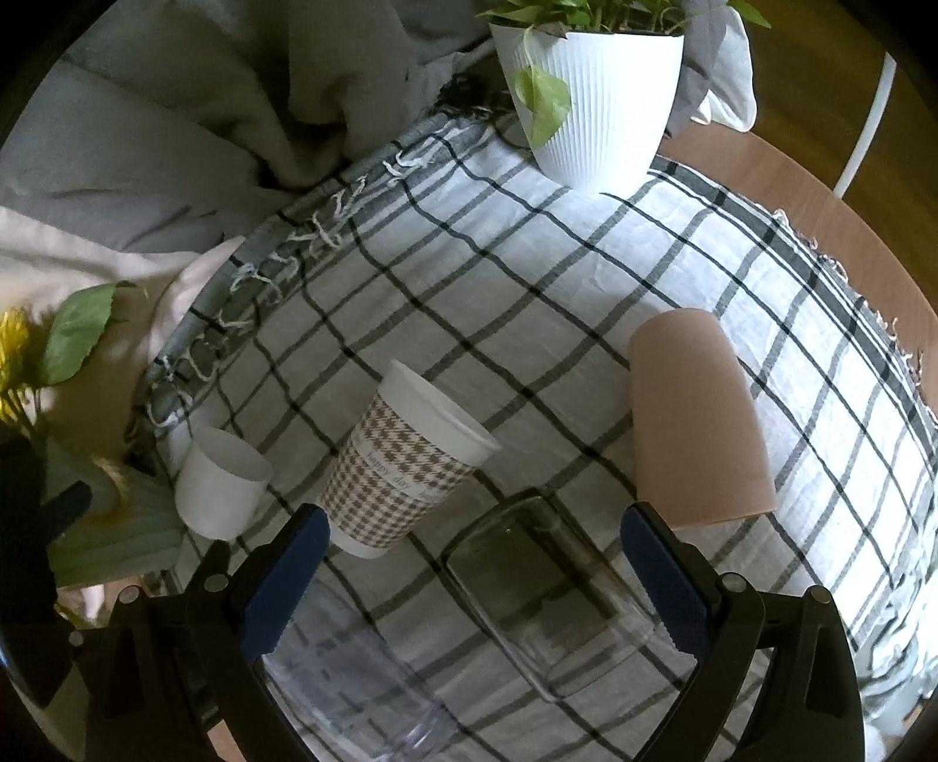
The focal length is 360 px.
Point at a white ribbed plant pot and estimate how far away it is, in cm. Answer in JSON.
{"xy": [601, 138], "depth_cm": 20.0}
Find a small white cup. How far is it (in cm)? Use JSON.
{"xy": [223, 480], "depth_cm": 18.8}
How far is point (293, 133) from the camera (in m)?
0.218
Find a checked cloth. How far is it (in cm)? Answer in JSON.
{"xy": [444, 258], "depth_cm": 26.5}
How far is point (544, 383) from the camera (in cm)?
22.0
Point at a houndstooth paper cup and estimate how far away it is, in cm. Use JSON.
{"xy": [415, 443], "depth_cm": 15.8}
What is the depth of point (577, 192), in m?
0.262
